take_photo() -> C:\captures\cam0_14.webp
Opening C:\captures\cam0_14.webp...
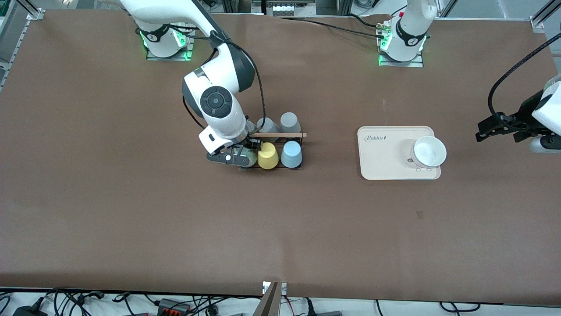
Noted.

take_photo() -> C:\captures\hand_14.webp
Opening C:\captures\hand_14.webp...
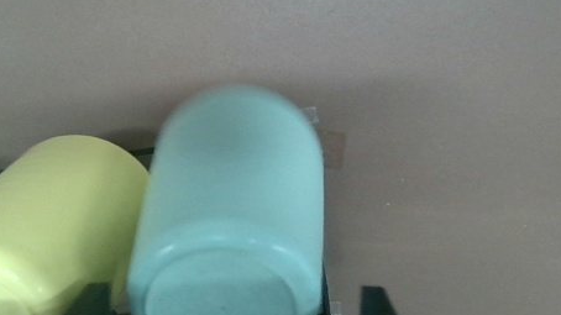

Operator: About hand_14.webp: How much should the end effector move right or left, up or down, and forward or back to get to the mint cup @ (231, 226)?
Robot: Left: 0.1 centimeters, up: 3.5 centimeters, back: 2.5 centimeters.
